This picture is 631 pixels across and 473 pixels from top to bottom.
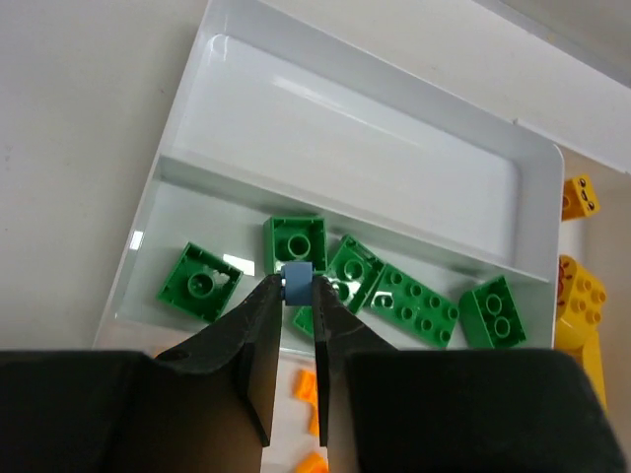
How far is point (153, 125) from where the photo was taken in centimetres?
21.7

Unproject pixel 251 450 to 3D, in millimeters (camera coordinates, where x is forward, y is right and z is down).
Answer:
(79, -14, 43)

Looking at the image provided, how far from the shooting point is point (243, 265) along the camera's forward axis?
0.222 metres

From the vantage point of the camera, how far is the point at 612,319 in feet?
0.945

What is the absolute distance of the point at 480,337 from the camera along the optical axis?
0.253 m

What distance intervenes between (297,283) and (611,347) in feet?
0.896

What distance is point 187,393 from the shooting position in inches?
1.77

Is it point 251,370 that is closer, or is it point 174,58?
point 251,370

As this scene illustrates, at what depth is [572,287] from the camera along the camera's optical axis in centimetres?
26.6

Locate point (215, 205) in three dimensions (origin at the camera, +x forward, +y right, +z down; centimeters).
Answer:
(22.1, -5.9, -2.1)

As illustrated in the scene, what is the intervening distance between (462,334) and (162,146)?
0.737ft

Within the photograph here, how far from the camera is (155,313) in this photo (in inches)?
7.95

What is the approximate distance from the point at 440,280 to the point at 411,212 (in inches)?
2.02

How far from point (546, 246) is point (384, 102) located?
0.155 metres

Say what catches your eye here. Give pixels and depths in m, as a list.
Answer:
- green legos [414,304]: 0.247 m
- small blue lego [298,277]: 0.141 m

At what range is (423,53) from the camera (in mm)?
300

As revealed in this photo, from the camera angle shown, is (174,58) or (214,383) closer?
(214,383)

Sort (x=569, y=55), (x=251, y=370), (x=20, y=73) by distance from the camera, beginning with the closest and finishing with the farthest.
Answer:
(x=251, y=370)
(x=20, y=73)
(x=569, y=55)
